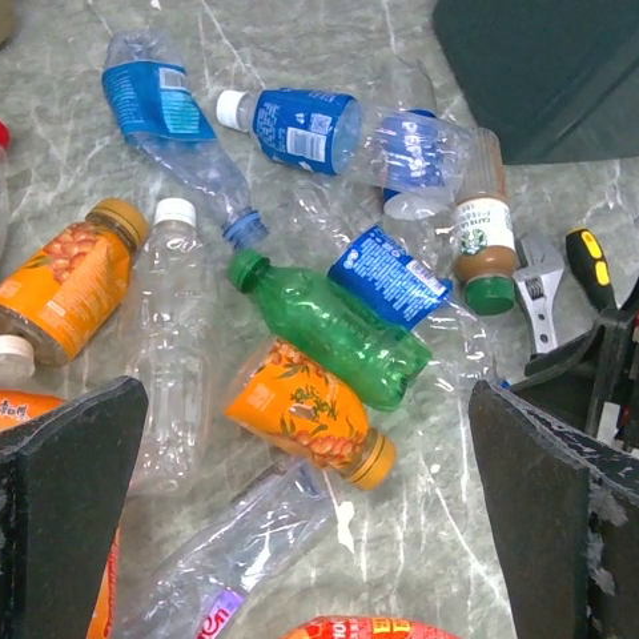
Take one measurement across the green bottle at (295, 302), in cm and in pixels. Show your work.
True span ≈ 15.7 cm
Opposite edges: (234, 258), (409, 383)
Apparent span = √((409 − 234)² + (383 − 258)²) = 215 px
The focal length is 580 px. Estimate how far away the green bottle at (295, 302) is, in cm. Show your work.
Distance from the camera = focal length × true span / apparent span = 580 × 15.7 / 215 = 42.4 cm
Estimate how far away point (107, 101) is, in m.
0.477
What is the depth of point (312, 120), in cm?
43.6
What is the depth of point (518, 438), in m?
0.111
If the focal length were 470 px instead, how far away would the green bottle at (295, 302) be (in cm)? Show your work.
Distance from the camera = focal length × true span / apparent span = 470 × 15.7 / 215 = 34.3 cm
